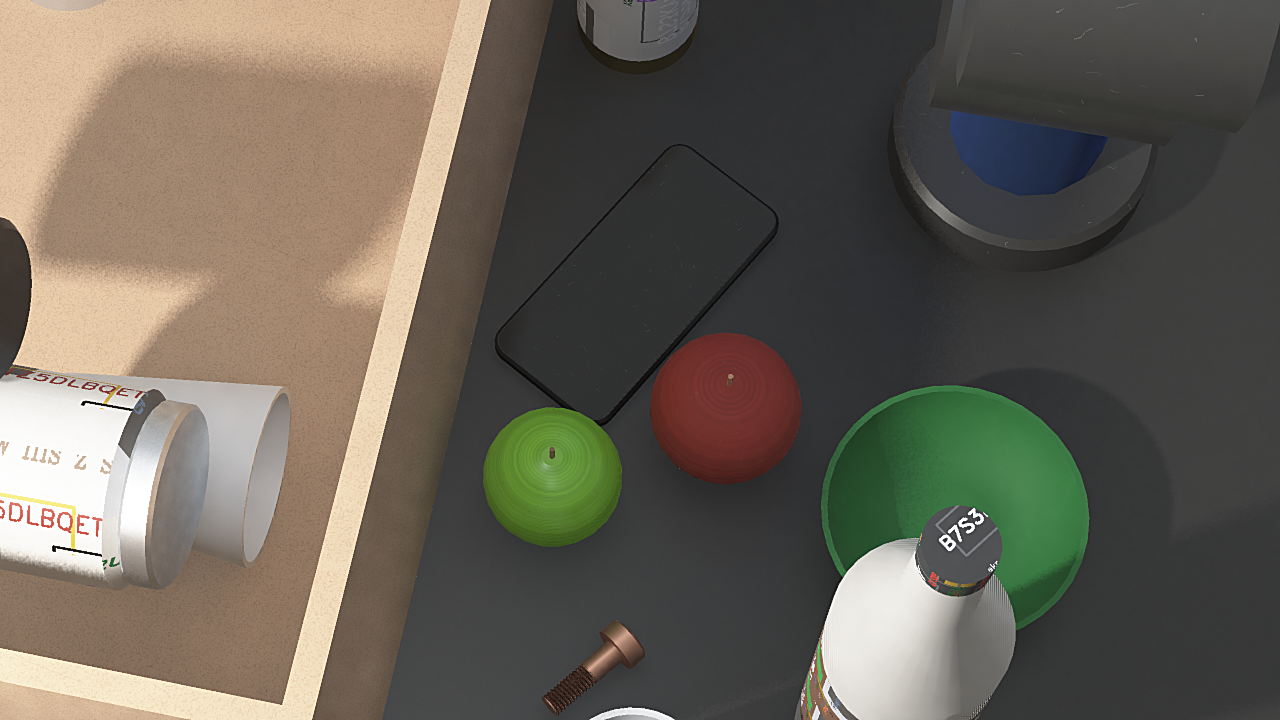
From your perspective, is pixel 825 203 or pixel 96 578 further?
pixel 825 203

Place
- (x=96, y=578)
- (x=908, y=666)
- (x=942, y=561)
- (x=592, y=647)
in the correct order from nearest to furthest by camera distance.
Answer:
(x=942, y=561) < (x=908, y=666) < (x=96, y=578) < (x=592, y=647)

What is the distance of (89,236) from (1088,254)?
50.3cm

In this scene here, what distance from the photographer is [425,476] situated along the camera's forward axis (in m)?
1.23

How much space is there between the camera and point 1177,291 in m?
1.33

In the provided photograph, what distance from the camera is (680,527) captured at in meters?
1.28

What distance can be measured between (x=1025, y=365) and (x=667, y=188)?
201 mm

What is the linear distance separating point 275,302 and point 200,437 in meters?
0.16

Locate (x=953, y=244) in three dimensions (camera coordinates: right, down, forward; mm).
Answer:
(157, -58, 1322)

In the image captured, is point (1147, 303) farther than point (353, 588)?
Yes

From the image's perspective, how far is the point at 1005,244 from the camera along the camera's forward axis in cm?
130.1

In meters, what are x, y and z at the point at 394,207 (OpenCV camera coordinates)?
(-0.124, -0.077, 1.332)

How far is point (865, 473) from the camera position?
4.188 ft

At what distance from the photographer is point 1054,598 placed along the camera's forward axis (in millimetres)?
1232

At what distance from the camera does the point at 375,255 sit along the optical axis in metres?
1.32

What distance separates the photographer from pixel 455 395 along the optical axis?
50.54 inches

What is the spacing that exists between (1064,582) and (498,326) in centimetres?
30.6
